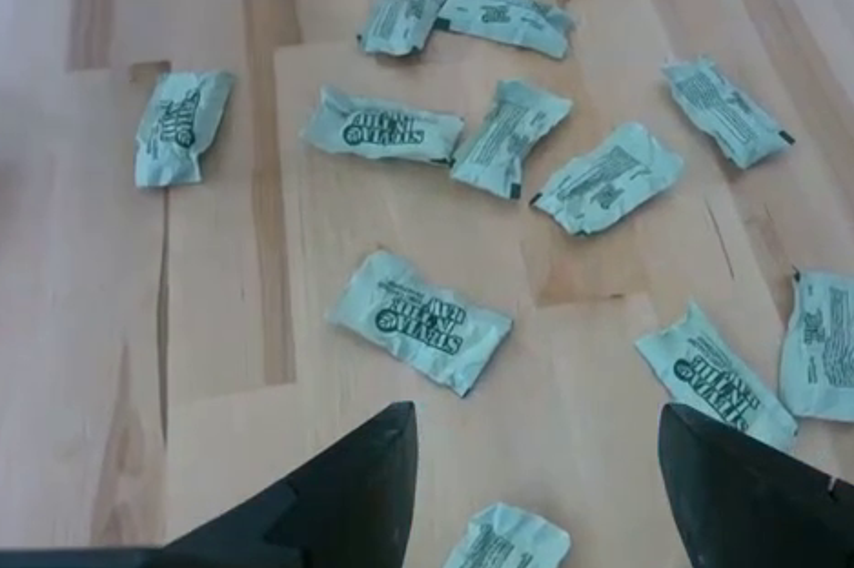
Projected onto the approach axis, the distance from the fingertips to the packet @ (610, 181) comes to fourteen centimetres.
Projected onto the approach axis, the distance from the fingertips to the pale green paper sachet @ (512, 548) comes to five centimetres.
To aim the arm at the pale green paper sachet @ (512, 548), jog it zero centimetres left and seven centimetres down.
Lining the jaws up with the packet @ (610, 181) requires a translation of four centimetres right and three centimetres up.
